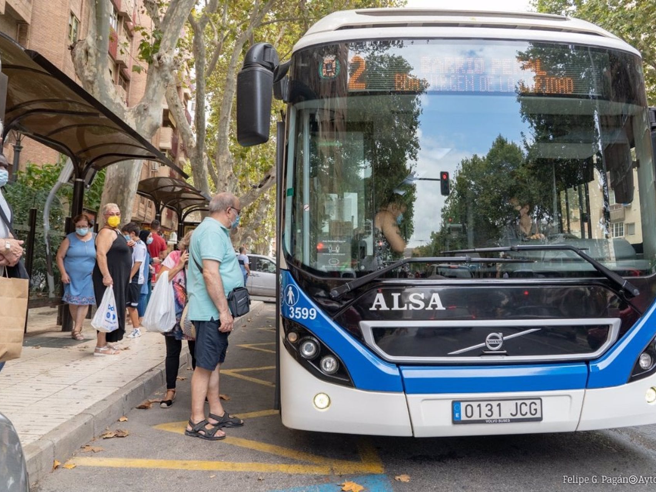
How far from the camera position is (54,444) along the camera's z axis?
3.89 m

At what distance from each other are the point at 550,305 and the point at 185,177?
9.71m

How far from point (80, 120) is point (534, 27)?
6.03m

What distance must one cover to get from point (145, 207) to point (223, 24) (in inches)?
719

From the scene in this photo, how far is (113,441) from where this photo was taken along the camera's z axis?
4560mm

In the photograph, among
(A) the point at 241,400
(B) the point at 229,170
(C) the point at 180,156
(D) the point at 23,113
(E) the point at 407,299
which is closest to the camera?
(E) the point at 407,299

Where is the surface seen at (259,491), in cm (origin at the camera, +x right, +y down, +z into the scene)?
(-41, 148, 355)

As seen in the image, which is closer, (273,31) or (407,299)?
(407,299)

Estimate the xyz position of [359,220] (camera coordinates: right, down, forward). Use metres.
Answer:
(0.21, -0.17, 3.80)

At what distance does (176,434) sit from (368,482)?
1812 millimetres

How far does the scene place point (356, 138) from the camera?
3.90m

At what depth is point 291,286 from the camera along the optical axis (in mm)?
3798

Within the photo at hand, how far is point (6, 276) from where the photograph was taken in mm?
3654

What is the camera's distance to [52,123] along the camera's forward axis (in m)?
8.11

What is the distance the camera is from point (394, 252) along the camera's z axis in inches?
145

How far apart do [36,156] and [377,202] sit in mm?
18826

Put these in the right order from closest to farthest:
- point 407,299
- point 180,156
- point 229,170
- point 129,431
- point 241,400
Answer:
point 407,299, point 129,431, point 241,400, point 229,170, point 180,156

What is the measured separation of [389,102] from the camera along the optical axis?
3.89 m

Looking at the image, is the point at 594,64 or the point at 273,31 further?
the point at 273,31

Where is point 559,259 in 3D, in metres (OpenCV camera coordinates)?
(1.45, 0.09, 3.67)

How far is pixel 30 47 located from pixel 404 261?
59.0ft

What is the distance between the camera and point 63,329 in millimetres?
9159

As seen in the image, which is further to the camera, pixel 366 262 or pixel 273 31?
pixel 273 31
